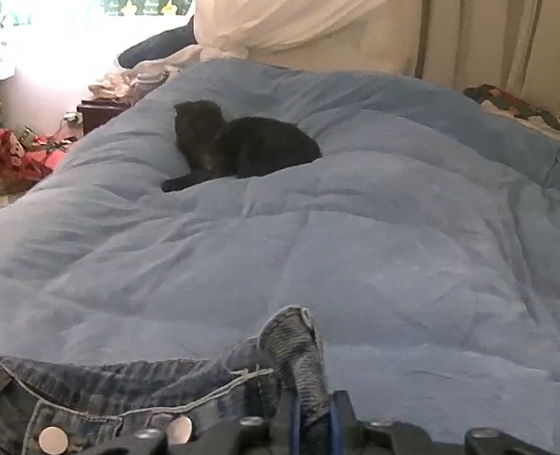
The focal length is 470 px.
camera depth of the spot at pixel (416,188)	0.79 m.
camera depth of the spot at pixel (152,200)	0.84 m.
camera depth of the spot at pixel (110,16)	1.81 m.
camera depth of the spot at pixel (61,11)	1.86 m.
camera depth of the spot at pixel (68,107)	2.15 m.
